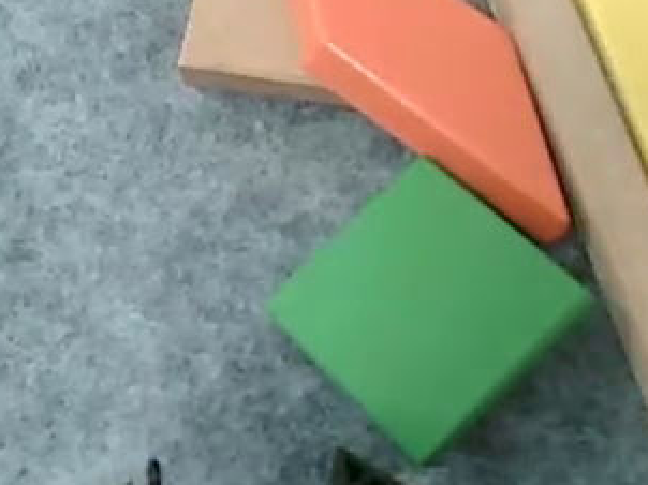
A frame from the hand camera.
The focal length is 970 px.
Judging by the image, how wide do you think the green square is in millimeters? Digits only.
33
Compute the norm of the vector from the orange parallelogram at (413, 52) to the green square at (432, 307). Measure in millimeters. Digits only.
40
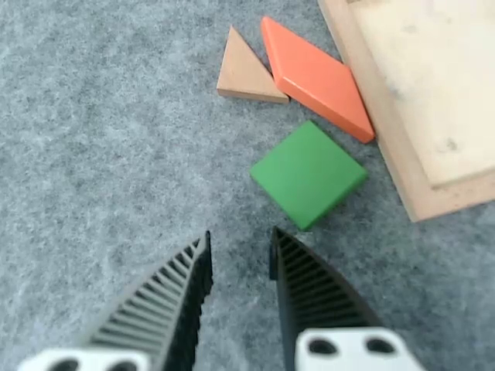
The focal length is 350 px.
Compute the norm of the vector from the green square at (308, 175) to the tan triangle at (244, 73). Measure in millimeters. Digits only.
55
